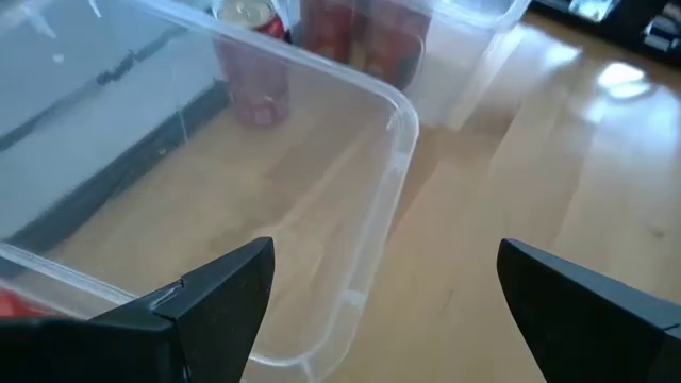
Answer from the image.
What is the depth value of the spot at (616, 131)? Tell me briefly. 42.9 cm.
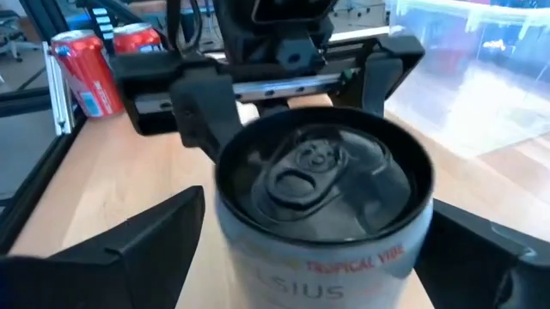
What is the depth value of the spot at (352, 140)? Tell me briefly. 9.4 cm.
